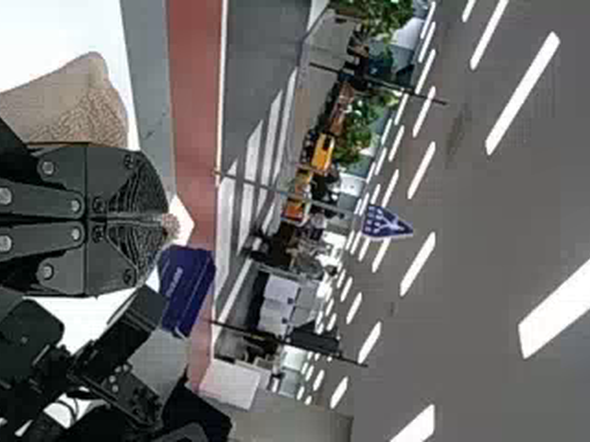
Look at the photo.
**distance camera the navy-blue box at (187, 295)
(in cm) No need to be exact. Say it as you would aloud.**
two hundred forty-eight centimetres

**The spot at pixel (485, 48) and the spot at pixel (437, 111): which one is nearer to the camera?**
the spot at pixel (485, 48)

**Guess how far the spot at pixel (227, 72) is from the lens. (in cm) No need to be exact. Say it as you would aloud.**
three hundred fifty-four centimetres

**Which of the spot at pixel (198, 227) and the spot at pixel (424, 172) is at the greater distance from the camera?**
the spot at pixel (424, 172)

